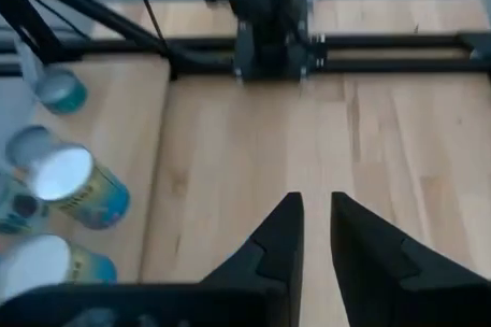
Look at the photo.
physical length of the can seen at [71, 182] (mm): 110
